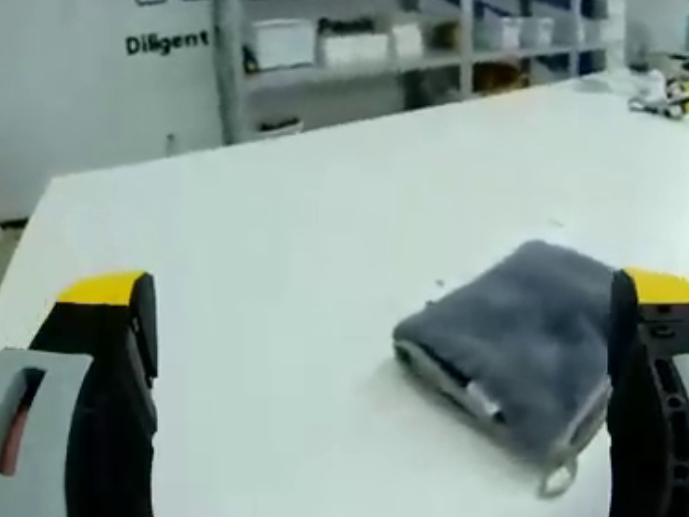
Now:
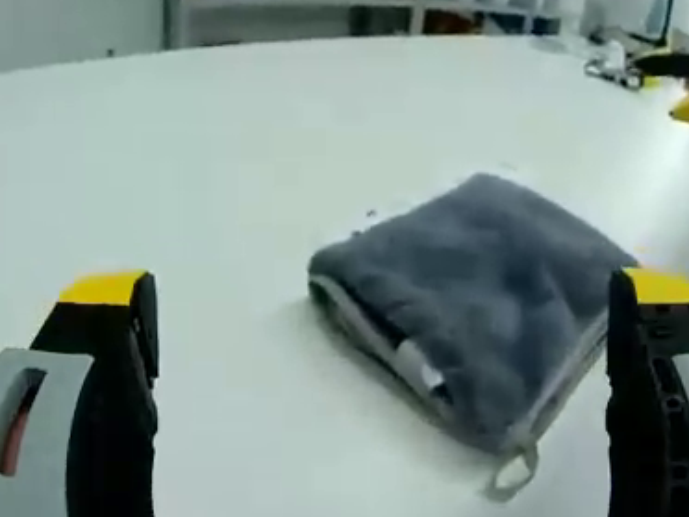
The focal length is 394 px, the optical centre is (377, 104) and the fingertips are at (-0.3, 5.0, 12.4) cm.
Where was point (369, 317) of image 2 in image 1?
[443, 367]
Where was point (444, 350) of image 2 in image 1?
[501, 386]
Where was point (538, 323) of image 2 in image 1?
[573, 358]
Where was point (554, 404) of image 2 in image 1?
[590, 421]
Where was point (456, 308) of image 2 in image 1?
[509, 353]
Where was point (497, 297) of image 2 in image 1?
[541, 342]
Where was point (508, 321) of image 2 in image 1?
[550, 359]
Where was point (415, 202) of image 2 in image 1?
[477, 272]
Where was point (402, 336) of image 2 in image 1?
[468, 378]
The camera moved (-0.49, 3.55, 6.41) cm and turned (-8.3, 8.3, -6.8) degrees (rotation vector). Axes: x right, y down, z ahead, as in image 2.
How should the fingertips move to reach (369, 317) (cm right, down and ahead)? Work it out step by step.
Match in image 1: (443, 367)
Lens distortion: too large to triangulate
Estimated depth ~ 18.5 cm
Right of the camera ~ -0.4 cm
Down from the camera ~ 11.2 cm
From the fingertips = (right, down, depth) - fingertips = (-0.4, 11.2, 18.5) - (-0.3, 5.0, 12.4) = (-0.1, 6.2, 6.1) cm
Is that point where the fingertips would close? no
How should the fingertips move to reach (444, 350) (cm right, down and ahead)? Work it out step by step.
Match in image 1: (501, 386)
Lens distortion: too large to triangulate
Estimated depth ~ 16.2 cm
Right of the camera ~ 3.3 cm
Down from the camera ~ 11.9 cm
From the fingertips = (right, down, depth) - fingertips = (3.3, 11.9, 16.2) - (-0.3, 5.0, 12.4) = (3.6, 6.9, 3.8) cm
Is that point where the fingertips would close? no
